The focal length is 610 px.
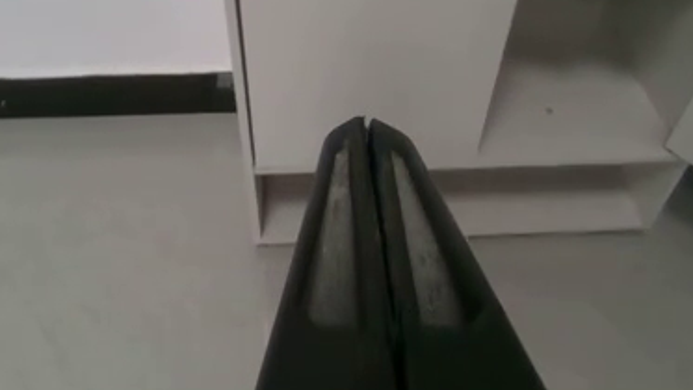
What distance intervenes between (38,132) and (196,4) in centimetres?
29.8

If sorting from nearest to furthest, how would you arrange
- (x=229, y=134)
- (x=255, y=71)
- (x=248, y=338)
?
(x=255, y=71)
(x=248, y=338)
(x=229, y=134)

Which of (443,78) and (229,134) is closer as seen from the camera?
(443,78)

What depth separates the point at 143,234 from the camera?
2.407 feet

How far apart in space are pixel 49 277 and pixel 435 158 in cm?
45.6

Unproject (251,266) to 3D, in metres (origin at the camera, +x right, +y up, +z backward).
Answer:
(-0.112, -0.083, -0.712)

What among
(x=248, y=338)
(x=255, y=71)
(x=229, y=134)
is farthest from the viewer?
(x=229, y=134)

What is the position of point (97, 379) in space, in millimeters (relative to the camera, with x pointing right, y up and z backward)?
(-253, -187, -614)

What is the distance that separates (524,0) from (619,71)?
14.5cm

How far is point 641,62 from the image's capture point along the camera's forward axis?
29.16 inches

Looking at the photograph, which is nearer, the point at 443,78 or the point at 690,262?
the point at 443,78

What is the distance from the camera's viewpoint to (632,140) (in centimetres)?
68.7

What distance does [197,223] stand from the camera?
0.747 metres

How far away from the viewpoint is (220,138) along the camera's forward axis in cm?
84.1

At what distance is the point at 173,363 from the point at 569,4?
64.2 cm

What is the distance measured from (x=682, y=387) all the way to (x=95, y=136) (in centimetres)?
76.8

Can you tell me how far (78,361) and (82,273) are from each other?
110 millimetres

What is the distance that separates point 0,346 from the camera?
2.076ft

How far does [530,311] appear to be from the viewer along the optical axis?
69.5 cm

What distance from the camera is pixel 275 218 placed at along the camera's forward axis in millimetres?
721

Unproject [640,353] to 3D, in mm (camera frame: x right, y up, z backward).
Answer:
(310, -168, -670)

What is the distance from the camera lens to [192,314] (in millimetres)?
668
